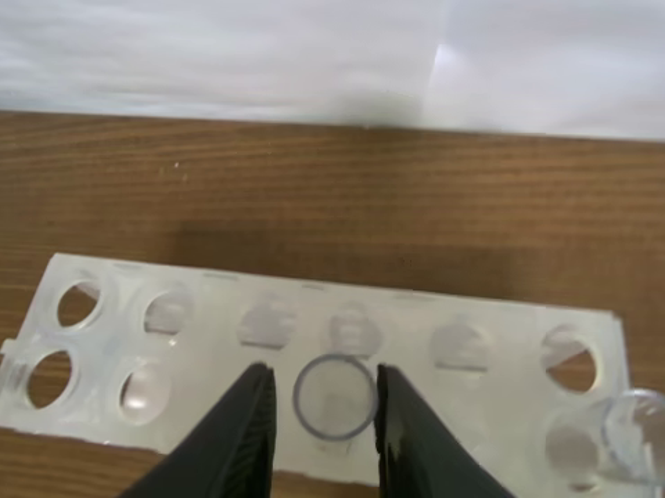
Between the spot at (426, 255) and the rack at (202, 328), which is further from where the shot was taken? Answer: The spot at (426, 255)
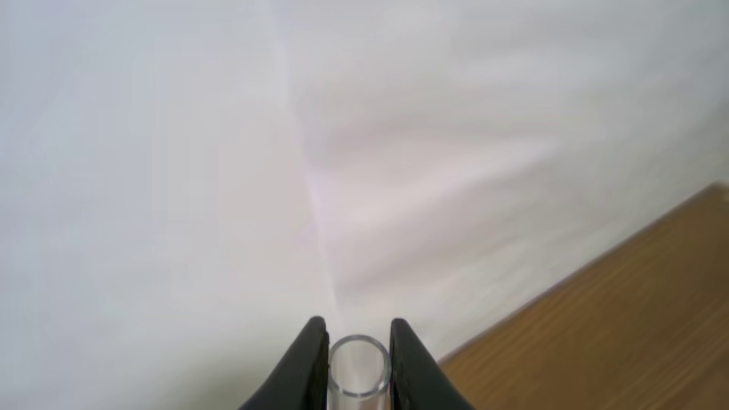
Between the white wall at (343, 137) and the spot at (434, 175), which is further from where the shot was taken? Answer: The spot at (434, 175)
